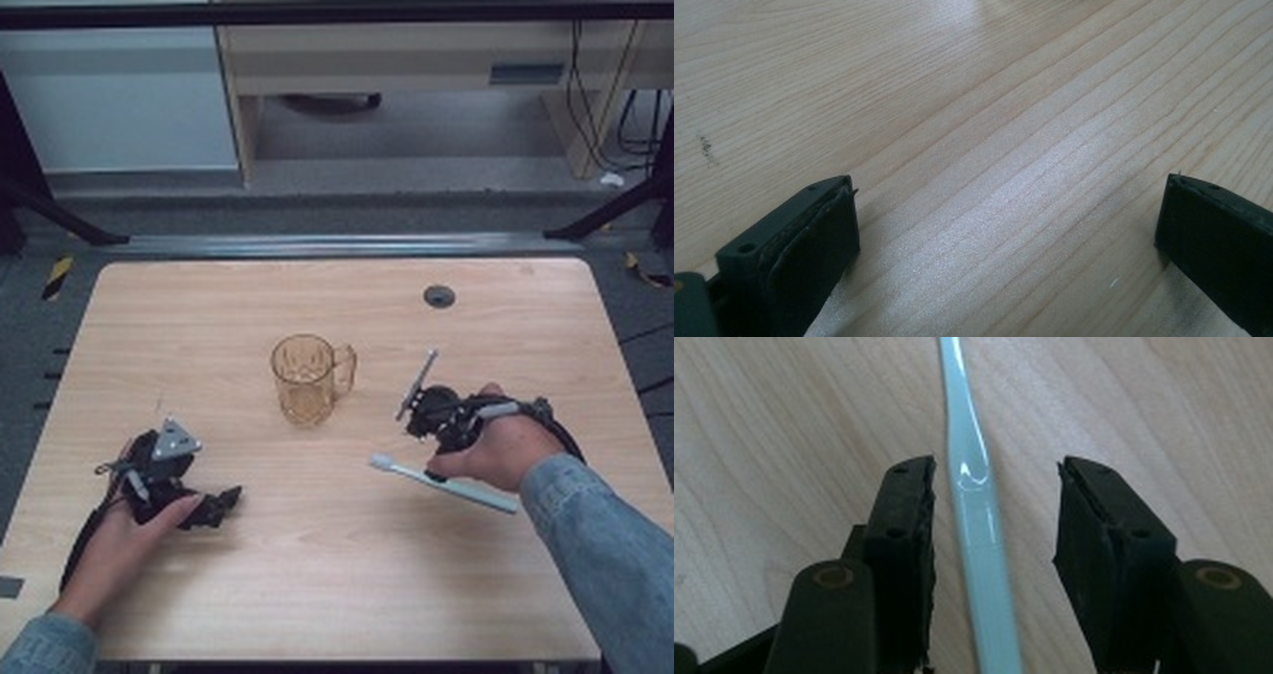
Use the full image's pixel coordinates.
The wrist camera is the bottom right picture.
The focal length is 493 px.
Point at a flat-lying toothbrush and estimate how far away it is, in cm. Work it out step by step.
Location: (966, 467)
Edges: (949, 469), (989, 463)
Apparent size = sqrt((989 - 949)**2 + (469 - 463)**2) = 40 px
Real size ~ 1.2 cm
Depth = focal length * real size / apparent size = 493 * 1.2 / 40 = 14.8 cm
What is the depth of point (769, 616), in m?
0.147
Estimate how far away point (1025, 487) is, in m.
0.147
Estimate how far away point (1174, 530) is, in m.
0.151
